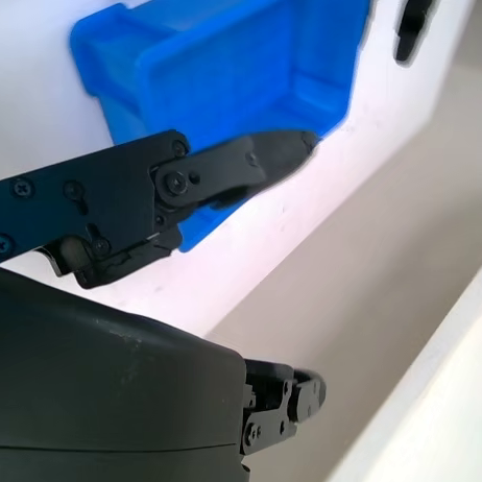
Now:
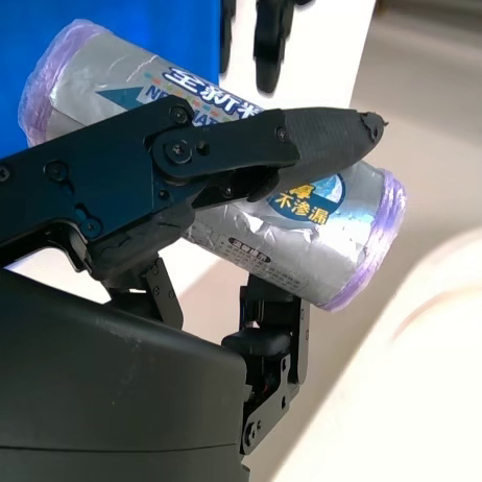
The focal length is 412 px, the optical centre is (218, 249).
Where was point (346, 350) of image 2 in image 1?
[441, 307]
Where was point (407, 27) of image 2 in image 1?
out of view
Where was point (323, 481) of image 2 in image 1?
[424, 425]
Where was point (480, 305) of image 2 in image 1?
out of view
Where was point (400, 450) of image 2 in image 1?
out of view
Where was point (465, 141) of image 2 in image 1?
out of view
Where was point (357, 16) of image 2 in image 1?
out of view
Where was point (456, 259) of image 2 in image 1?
out of view
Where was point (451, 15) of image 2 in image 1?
out of view
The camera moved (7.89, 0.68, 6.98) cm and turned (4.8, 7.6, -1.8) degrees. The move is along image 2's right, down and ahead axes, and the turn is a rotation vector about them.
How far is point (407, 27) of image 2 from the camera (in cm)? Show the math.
In image 1: out of view, so can't triangulate
Estimated depth ≈ 109.8 cm
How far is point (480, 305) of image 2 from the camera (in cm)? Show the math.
In image 1: out of view, so can't triangulate
Estimated depth ≈ 75.7 cm
